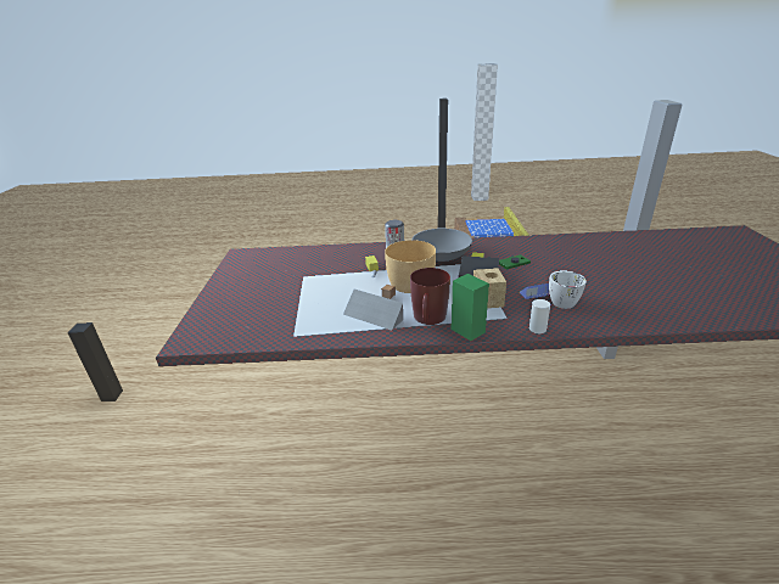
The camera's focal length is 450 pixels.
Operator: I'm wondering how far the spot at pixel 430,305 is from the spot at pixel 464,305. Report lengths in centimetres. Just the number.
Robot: 8.6
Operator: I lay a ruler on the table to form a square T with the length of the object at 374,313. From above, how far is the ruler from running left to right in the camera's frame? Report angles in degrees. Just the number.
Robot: 56
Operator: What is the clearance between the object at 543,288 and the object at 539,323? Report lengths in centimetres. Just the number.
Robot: 11.2
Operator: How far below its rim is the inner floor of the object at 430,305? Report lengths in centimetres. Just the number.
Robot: 9.9
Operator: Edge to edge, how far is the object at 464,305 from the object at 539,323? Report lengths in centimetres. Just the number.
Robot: 10.1
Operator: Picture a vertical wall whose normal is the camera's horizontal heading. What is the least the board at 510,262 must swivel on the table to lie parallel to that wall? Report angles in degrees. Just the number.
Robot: 24
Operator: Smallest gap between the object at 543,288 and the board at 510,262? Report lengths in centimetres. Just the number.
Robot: 12.3
